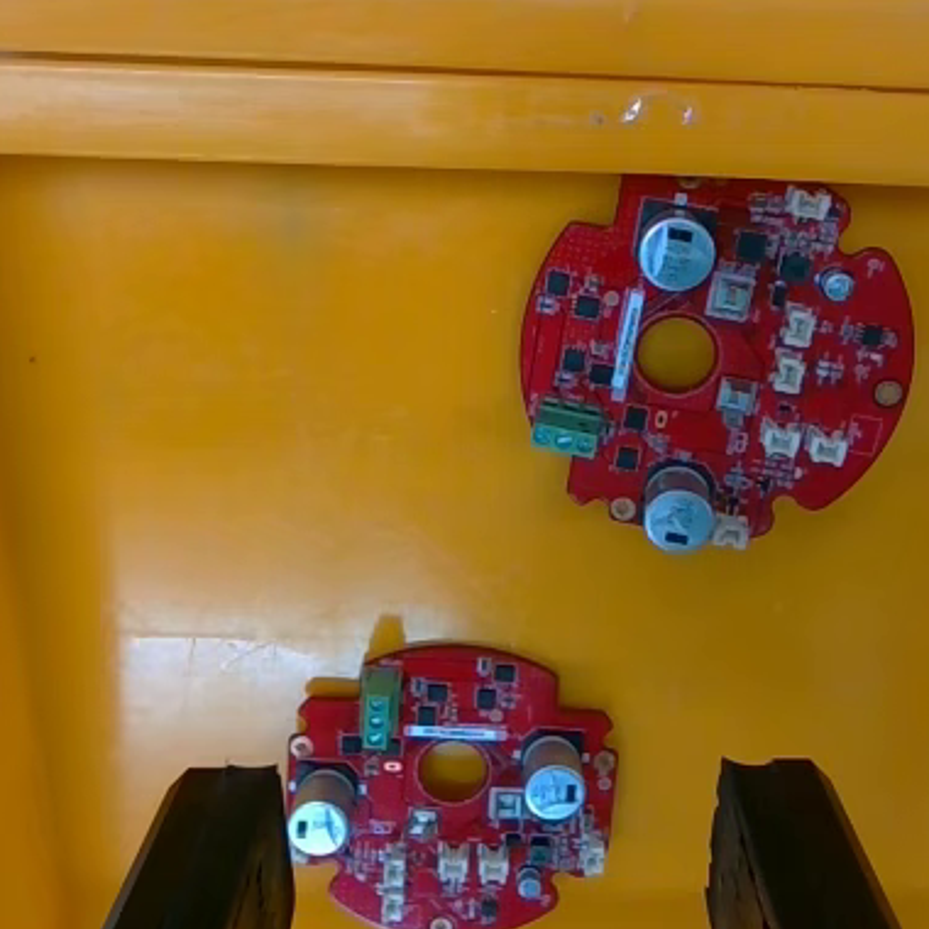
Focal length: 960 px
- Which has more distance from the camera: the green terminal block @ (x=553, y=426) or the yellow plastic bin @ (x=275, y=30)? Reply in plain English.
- Comparing the yellow plastic bin @ (x=275, y=30) with the green terminal block @ (x=553, y=426), the object at greater depth is the green terminal block.
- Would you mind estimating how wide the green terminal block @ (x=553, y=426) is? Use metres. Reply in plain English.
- The physical width of the green terminal block @ (x=553, y=426) comes out to 0.016 metres.
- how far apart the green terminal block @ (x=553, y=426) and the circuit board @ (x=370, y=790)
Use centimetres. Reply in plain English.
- Between the green terminal block @ (x=553, y=426) and the circuit board @ (x=370, y=790), the distance is 12.2 centimetres.
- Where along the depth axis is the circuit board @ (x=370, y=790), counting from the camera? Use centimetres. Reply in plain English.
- Looking through the camera, the circuit board @ (x=370, y=790) is about 26.5 centimetres away.
